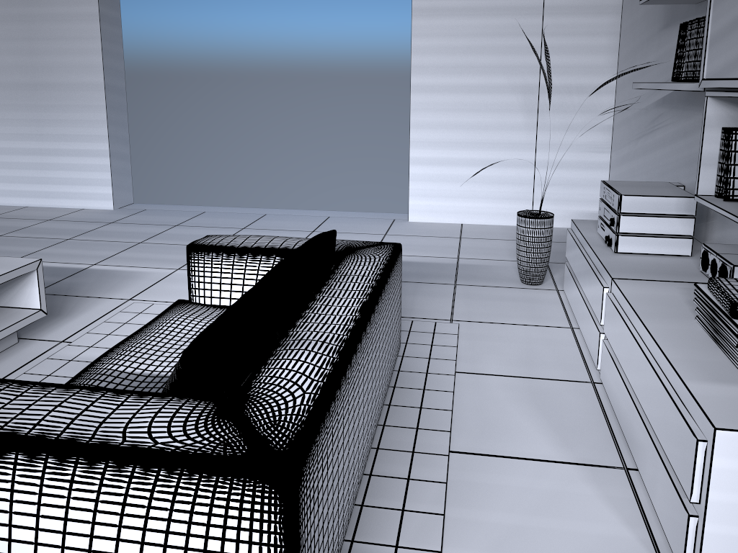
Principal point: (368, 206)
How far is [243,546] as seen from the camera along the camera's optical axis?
116 cm

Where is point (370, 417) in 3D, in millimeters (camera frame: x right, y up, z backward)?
(6, -655, -1961)

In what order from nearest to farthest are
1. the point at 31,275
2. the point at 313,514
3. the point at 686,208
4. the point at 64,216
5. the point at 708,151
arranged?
the point at 313,514 < the point at 708,151 < the point at 686,208 < the point at 31,275 < the point at 64,216

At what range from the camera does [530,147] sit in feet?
17.5

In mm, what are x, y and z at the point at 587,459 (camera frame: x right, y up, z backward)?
(719, -833, -2089)

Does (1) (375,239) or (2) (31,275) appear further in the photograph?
(1) (375,239)

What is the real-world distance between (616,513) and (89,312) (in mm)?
2721

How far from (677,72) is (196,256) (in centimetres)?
226

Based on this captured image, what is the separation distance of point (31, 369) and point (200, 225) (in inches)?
109

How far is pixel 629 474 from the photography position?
201cm

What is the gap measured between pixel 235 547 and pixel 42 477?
15.5 inches

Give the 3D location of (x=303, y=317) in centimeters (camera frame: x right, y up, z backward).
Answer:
(-19, -32, -183)

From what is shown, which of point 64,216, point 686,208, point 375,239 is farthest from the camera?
point 64,216

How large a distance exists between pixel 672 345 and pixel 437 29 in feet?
12.8

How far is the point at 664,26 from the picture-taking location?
3856 millimetres

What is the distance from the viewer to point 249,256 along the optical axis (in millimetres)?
2586

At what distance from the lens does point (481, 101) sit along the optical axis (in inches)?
210

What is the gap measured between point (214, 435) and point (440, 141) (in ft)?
14.6

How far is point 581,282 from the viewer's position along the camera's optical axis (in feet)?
10.1

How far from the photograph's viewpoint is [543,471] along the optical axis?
2.02m

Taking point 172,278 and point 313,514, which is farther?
point 172,278

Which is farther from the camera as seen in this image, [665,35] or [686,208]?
[665,35]

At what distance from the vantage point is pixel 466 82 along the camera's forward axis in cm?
533
